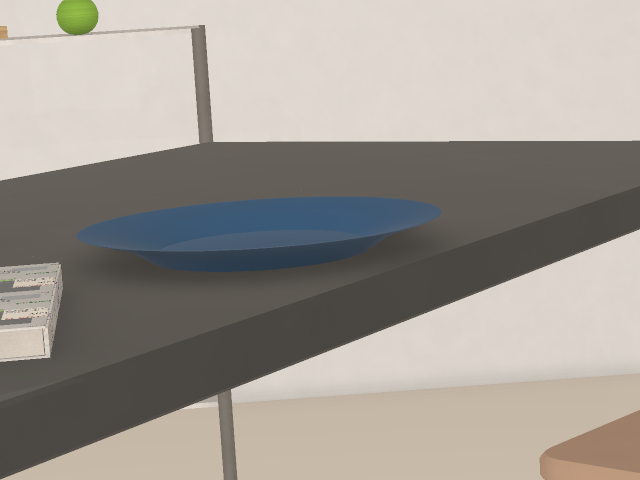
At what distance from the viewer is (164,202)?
1.26 meters

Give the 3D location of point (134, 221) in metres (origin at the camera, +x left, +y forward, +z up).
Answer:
(0.113, 1.048, 0.011)

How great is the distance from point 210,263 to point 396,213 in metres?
0.15

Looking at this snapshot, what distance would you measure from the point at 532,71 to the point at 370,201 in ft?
9.95

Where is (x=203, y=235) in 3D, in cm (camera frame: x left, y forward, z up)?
(7.1, 104.7, 0.3)

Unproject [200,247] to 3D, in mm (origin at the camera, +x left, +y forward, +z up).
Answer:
(70, 1005, -4)

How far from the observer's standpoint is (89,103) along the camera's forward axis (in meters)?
3.99

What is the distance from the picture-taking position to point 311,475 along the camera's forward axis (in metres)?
3.47

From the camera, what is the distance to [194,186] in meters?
1.36

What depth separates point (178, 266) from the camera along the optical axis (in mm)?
946

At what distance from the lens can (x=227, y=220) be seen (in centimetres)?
106.8

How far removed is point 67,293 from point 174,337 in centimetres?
14.9

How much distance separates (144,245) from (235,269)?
9.2 cm

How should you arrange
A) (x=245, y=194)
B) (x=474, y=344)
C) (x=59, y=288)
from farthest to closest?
(x=474, y=344), (x=245, y=194), (x=59, y=288)

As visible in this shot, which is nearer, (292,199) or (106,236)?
(106,236)

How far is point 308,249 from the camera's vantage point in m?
0.91

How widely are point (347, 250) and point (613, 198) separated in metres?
0.28

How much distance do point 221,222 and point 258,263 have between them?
0.14 metres

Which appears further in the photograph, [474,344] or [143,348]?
[474,344]

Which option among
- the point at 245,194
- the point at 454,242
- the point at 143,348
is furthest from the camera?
the point at 245,194

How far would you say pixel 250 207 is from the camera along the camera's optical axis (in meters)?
1.09

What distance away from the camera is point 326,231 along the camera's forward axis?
40.85 inches
